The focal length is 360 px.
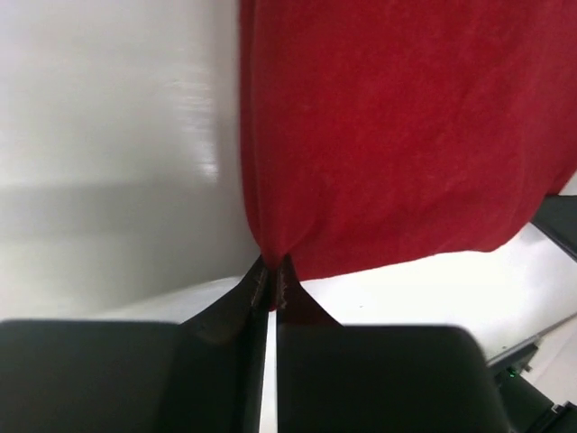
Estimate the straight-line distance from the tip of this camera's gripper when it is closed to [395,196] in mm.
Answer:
65

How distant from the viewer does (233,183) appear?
0.122m

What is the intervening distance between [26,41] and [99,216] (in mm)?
47

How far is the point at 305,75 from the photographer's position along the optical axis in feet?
0.377

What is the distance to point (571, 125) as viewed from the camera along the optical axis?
8.71 inches

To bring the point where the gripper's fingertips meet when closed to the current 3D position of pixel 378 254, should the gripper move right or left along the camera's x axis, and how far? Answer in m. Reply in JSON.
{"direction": "right", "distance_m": 0.052}

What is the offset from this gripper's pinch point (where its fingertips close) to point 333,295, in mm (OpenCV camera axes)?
(30, 24, 39)

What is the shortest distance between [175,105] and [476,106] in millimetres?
140

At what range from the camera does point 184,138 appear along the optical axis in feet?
0.346

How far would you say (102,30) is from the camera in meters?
0.083

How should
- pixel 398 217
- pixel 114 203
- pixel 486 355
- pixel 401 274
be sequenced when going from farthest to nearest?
pixel 486 355 > pixel 401 274 > pixel 398 217 > pixel 114 203

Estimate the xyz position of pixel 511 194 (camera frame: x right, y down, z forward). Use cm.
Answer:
(13.9, -1.6, 21.9)

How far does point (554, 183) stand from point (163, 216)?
26.0 centimetres

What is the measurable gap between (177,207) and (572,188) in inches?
12.41

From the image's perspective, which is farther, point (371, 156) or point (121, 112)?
point (371, 156)

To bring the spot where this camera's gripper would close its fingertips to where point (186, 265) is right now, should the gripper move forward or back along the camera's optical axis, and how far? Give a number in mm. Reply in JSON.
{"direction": "back", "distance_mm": 20}

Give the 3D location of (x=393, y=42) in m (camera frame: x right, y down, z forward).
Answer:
(0.038, -0.063, 0.126)

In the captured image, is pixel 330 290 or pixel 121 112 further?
pixel 330 290

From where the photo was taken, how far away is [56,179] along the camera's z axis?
0.094m

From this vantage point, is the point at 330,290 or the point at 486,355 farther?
the point at 486,355

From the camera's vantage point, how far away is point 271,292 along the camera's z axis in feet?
0.335

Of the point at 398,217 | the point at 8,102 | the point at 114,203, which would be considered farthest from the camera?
the point at 398,217

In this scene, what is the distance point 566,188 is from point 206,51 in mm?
304

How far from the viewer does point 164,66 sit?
0.306 feet

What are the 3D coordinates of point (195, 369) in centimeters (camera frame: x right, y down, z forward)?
(-1.1, 1.7, 4.1)

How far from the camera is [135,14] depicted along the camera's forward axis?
0.278 ft
